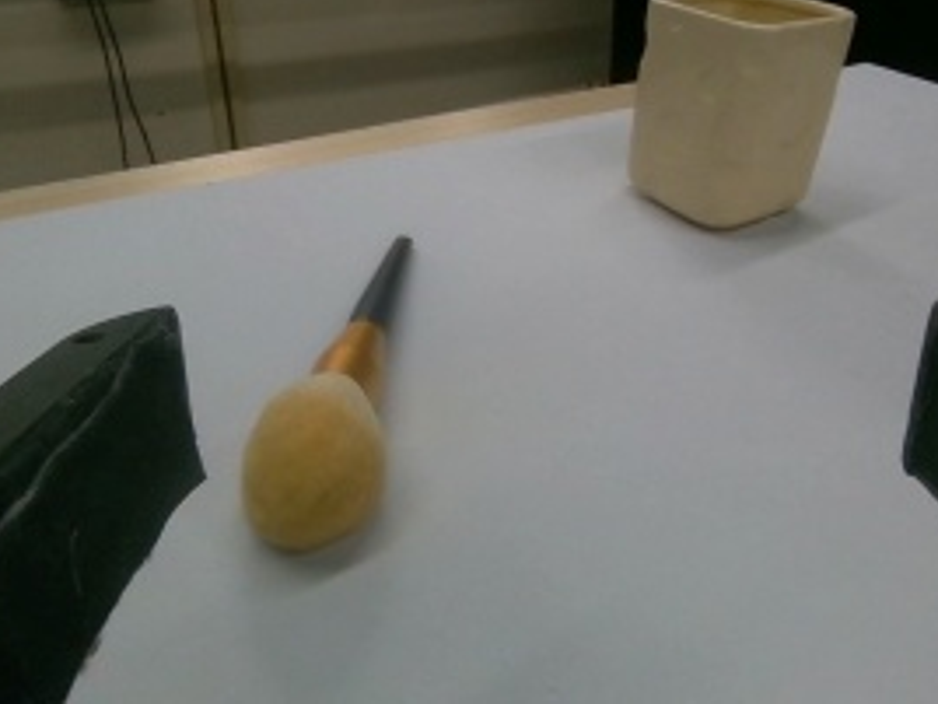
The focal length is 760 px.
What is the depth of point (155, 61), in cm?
139.4
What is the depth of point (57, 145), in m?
1.364
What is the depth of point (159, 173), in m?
0.507
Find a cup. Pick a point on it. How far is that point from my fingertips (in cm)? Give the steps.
Where the fingertips would meet: at (538, 334), depth ≈ 11.4 cm
Cup: at (747, 47), depth ≈ 34.9 cm
Forward = object depth − fingertip depth = 34.9 − 11.4 = 23.5 cm
Right of the fingertips ≈ 11.6 cm
Down from the fingertips ≈ -11.7 cm
Total distance = √(forward² + right² + down²) = √(23.5² + 11.6² + (-11.7)²) = 28.7 cm
